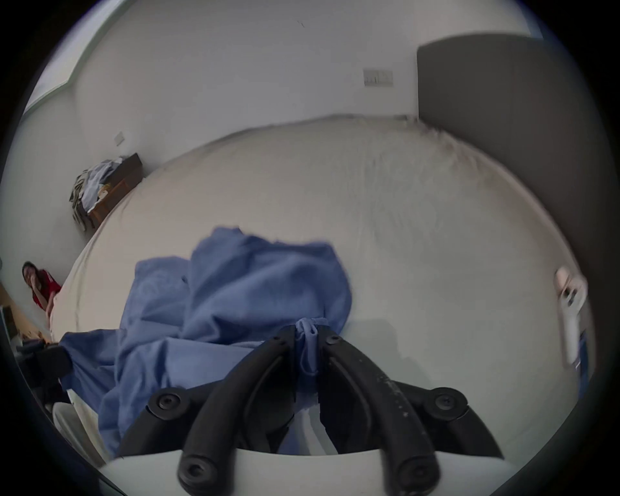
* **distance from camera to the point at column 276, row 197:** 333 mm.
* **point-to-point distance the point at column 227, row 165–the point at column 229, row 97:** 755 mm.
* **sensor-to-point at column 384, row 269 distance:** 201 mm.
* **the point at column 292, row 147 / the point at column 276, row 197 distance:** 318 mm.
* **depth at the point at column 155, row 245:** 305 mm.
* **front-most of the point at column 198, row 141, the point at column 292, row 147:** The point at column 292, row 147.
